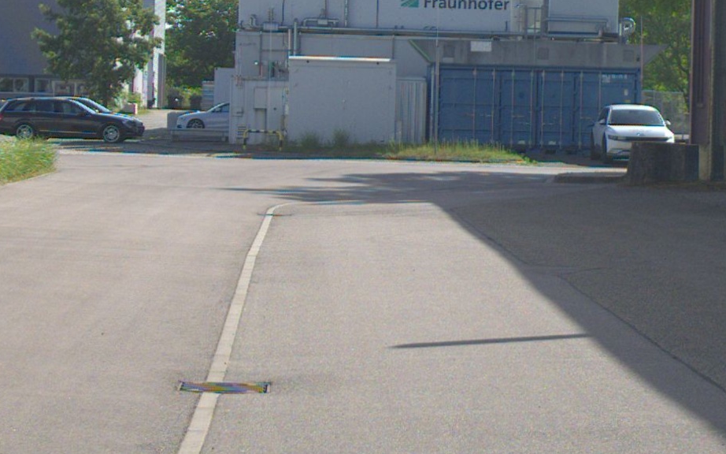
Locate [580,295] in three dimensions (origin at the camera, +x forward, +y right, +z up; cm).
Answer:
(2122, 171, -54)

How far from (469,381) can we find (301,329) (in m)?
3.60

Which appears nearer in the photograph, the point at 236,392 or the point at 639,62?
the point at 236,392

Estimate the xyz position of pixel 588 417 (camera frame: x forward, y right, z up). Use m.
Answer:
(13.11, 1.09, -0.91)

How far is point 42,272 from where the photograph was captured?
2263 cm

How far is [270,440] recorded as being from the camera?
498 inches

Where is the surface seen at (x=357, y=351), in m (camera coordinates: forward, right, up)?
(16.96, -0.03, -0.77)

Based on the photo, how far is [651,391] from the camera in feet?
46.9

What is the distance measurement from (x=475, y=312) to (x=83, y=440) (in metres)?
7.62

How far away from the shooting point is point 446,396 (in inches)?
561

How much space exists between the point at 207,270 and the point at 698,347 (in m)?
7.94

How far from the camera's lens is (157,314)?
19360mm

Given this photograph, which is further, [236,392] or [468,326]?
[468,326]

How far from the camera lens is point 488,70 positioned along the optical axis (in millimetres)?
78362

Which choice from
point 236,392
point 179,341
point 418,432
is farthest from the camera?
point 179,341

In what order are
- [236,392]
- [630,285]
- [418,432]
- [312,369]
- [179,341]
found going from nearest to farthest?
[418,432]
[236,392]
[312,369]
[179,341]
[630,285]

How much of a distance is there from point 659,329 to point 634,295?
312 centimetres

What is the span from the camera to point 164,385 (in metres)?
14.9

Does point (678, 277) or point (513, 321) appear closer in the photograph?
point (513, 321)

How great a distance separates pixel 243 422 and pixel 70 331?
4441 millimetres

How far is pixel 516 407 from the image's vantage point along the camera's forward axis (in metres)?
13.7

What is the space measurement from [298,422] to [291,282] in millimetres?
9712

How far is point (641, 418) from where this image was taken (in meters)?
13.0
